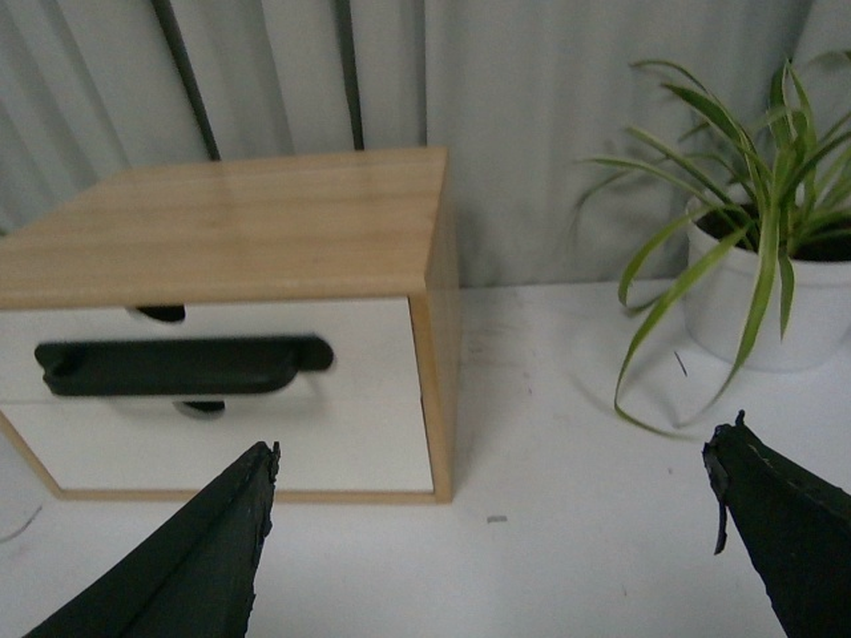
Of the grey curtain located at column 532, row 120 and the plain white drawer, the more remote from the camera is the grey curtain.
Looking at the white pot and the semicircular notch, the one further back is the white pot.
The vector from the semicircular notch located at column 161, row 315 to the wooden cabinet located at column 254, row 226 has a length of 97 millimeters.
